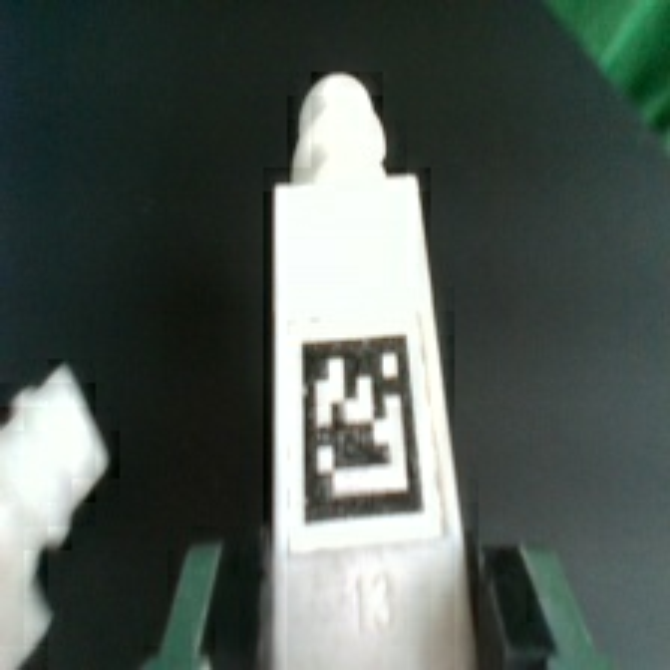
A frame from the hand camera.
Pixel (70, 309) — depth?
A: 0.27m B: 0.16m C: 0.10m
B
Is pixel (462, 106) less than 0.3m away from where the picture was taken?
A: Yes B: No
A
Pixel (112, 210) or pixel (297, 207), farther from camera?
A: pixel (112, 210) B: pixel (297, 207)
A
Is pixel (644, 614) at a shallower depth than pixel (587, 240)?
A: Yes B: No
A
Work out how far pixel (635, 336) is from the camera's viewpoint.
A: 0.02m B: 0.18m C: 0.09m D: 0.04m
B
